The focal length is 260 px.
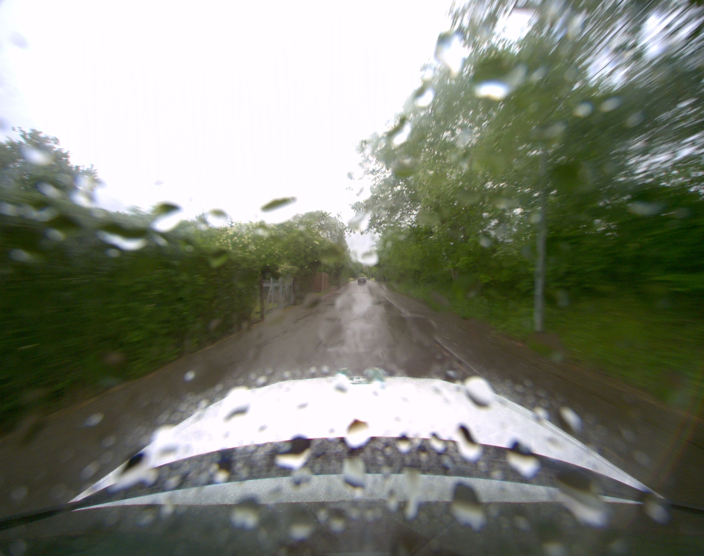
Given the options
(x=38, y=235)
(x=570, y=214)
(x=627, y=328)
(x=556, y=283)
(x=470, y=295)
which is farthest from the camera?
(x=470, y=295)

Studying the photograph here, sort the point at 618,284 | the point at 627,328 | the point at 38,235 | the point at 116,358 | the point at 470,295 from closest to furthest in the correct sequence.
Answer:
1. the point at 38,235
2. the point at 116,358
3. the point at 627,328
4. the point at 618,284
5. the point at 470,295

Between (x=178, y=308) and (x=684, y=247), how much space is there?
24.0ft

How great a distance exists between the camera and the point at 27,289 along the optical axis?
267 cm

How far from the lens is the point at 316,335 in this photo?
697 centimetres

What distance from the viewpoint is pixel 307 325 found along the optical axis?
27.6ft

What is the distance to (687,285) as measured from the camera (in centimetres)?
298

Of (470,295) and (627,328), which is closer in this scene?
(627,328)

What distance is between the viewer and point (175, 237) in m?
4.69

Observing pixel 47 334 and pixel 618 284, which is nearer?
pixel 47 334

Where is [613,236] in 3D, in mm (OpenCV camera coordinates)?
(4123, -641, 4238)

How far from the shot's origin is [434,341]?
628 centimetres

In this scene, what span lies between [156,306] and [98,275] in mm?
1111

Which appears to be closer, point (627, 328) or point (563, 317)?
point (627, 328)

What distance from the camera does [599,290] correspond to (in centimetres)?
502

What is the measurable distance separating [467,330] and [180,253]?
662 centimetres

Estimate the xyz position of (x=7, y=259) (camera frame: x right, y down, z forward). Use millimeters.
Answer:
(-3292, -158, 2481)

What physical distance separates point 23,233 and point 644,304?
7.90 m

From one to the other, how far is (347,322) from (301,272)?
21.6 feet

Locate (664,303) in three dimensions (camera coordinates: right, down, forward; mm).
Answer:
(4436, 385, 3802)

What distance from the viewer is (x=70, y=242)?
3.04m

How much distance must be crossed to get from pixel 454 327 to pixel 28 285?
7.74 m

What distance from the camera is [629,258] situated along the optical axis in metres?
4.07
